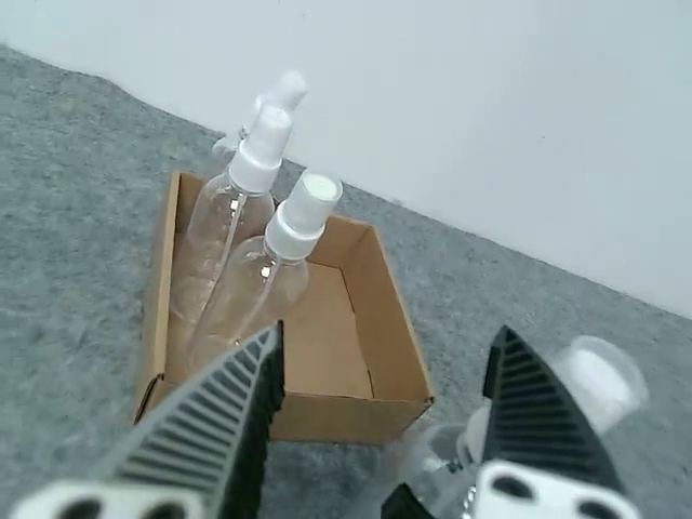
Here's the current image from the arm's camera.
Prompt: The surface at column 417, row 181 nearer to the lens than the surface at column 78, row 362? Reply YES or NO.
Response: NO

Prompt: The surface at column 91, row 401 nearer to the lens than the surface at column 613, row 120? Reply YES or NO.
Response: YES

Prompt: The surface at column 577, row 471 nearer to the lens than the surface at column 385, row 43? Reply YES or NO.
Response: YES

Prompt: How far apart, point to point, are the surface at column 613, row 120 and the surface at column 577, row 471?
Response: Just about 23.0 inches.

